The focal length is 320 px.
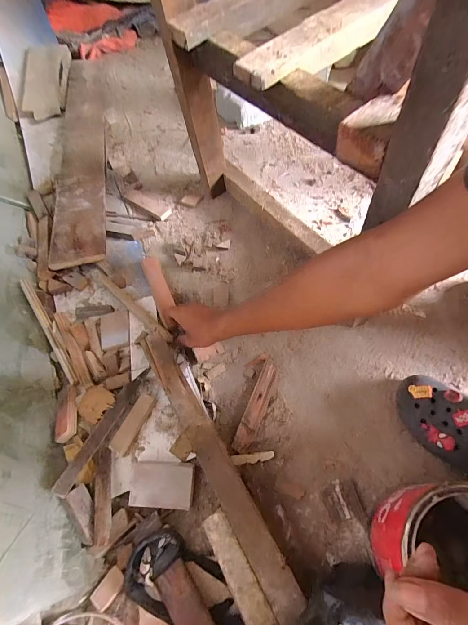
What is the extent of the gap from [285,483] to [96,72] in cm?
144.0

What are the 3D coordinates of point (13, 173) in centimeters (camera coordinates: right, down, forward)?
(-61.5, -38.8, 88.3)

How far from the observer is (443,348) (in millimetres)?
564

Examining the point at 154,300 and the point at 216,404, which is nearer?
the point at 216,404

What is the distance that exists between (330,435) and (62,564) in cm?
43.1

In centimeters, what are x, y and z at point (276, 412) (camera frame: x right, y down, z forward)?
(7.2, 17.1, 54.0)

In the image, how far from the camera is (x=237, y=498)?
1.407 feet

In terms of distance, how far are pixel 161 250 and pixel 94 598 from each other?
0.627 m

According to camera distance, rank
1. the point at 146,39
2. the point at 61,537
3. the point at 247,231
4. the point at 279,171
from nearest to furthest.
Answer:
1. the point at 61,537
2. the point at 247,231
3. the point at 279,171
4. the point at 146,39

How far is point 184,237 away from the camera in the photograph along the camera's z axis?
763mm

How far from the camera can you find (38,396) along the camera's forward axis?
22.01 inches

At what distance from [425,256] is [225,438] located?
0.417m

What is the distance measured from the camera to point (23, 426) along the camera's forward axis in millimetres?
509

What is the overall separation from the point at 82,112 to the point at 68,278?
0.671 metres

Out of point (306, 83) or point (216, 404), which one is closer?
point (306, 83)

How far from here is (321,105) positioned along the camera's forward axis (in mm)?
391

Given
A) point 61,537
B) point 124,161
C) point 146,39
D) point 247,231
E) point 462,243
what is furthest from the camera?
point 146,39

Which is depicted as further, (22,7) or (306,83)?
(22,7)

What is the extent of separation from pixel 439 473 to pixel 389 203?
1.313 ft

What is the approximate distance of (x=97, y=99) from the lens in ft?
3.514

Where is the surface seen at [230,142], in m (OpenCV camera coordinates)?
(-0.010, -0.493, 0.920)

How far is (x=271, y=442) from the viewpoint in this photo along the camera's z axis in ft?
1.703

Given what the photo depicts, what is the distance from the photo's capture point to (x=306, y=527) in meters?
0.460
